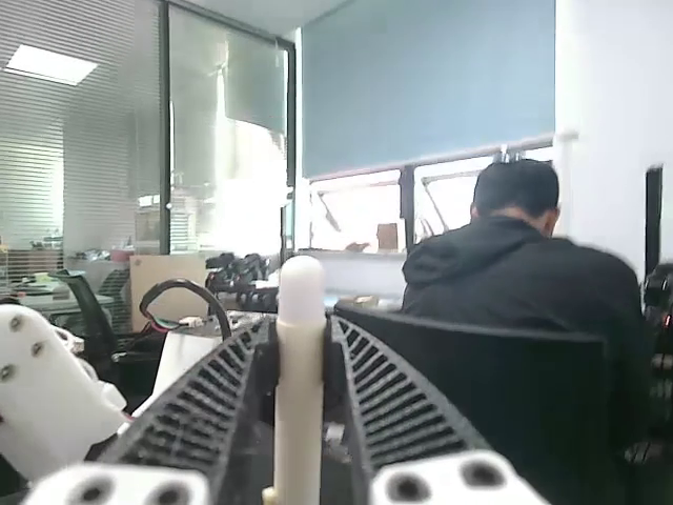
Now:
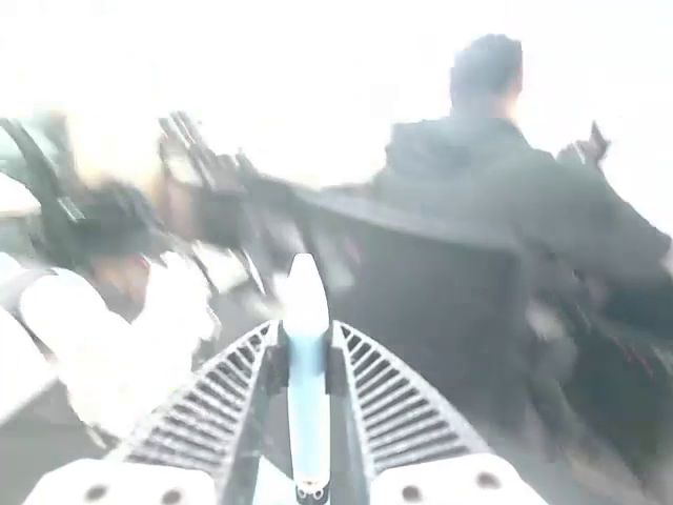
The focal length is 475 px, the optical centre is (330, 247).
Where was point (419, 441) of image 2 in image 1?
on the gripper
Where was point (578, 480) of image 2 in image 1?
out of view
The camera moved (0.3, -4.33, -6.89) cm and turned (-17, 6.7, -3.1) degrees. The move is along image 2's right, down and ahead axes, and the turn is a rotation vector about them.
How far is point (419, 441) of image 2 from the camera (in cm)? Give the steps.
In image 1: it moves with the camera, so can't triangulate
Depth by eye ≈ 8.6 cm
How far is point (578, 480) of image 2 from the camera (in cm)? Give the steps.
In image 1: out of view, so can't triangulate
Depth by eye ≈ 49.4 cm
